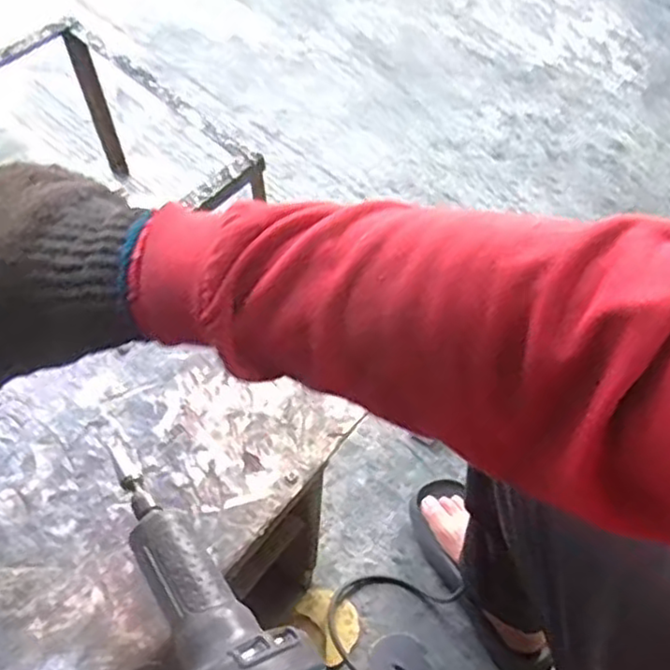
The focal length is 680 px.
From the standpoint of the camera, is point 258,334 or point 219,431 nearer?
point 258,334

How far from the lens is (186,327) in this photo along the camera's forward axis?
0.323 meters

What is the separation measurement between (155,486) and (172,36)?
1202 millimetres

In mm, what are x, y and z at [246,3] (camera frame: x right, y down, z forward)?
(-171, -672, 1562)

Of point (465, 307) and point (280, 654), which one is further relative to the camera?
point (280, 654)

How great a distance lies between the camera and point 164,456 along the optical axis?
0.539 meters

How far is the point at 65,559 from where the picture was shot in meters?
0.492

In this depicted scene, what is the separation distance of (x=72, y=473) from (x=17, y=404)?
74 millimetres

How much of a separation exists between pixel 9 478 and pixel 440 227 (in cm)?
40.4

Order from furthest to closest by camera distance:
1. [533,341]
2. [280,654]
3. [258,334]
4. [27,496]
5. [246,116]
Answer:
[246,116] → [27,496] → [280,654] → [258,334] → [533,341]

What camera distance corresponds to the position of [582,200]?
1.322 m

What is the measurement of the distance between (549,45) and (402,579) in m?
1.219

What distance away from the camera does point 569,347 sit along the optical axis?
0.247m

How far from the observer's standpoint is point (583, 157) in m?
1.377

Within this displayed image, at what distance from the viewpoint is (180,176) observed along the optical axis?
1.291m

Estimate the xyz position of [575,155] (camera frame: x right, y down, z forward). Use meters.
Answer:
(0.483, -0.349, 1.371)

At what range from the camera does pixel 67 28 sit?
1025 millimetres

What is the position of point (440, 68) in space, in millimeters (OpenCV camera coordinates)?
(231, -547, 1510)

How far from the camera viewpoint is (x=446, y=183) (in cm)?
132.3

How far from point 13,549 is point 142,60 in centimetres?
115.3

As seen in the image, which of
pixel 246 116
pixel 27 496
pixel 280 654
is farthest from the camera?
pixel 246 116

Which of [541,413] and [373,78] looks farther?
[373,78]

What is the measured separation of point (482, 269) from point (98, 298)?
174 mm
